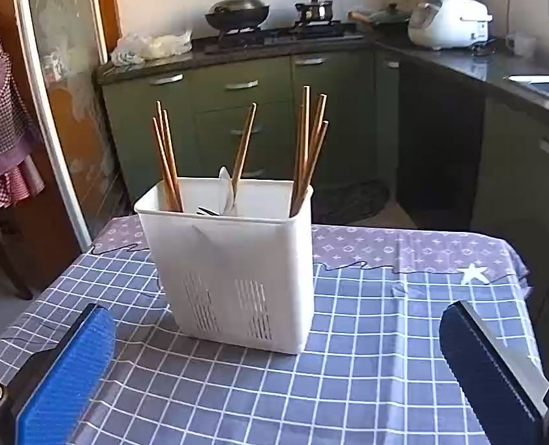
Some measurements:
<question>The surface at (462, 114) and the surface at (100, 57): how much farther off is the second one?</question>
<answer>62.8 centimetres</answer>
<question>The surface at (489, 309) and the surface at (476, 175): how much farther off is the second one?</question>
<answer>70.4 centimetres</answer>
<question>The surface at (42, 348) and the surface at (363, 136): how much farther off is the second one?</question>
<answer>155.2 centimetres</answer>
